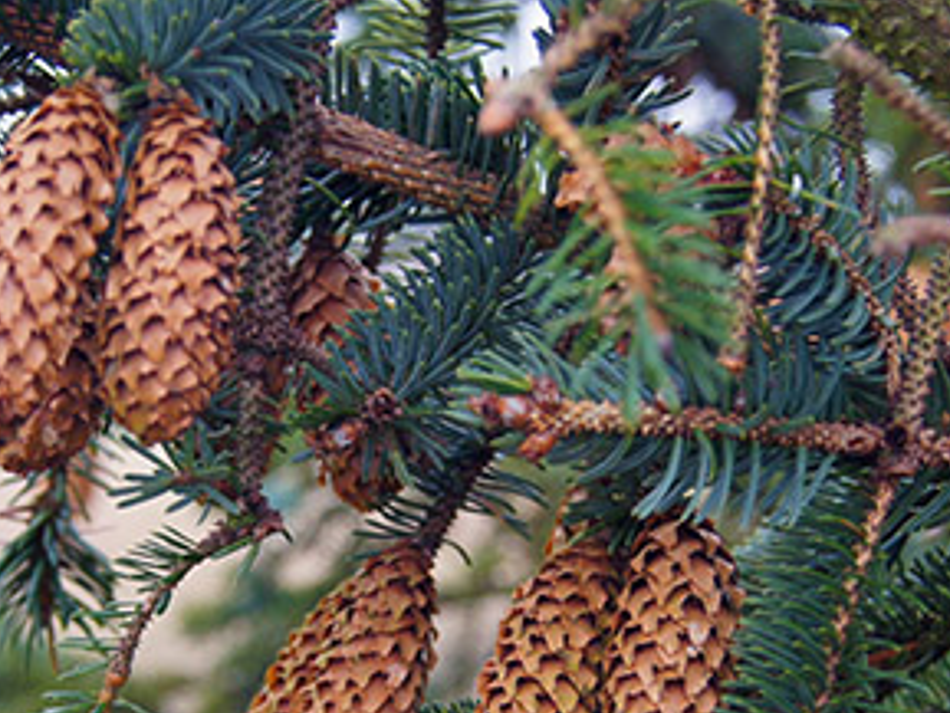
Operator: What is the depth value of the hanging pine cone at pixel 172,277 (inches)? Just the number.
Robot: 16.4
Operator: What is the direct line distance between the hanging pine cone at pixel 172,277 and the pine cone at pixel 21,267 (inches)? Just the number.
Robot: 1.1
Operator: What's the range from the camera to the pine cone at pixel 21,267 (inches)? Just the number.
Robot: 16.2
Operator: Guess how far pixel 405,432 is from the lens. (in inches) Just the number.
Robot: 18.9
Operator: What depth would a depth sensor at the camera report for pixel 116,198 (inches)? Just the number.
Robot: 17.1
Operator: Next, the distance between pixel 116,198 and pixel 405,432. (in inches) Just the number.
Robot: 3.4
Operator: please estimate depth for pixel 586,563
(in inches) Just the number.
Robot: 18.8
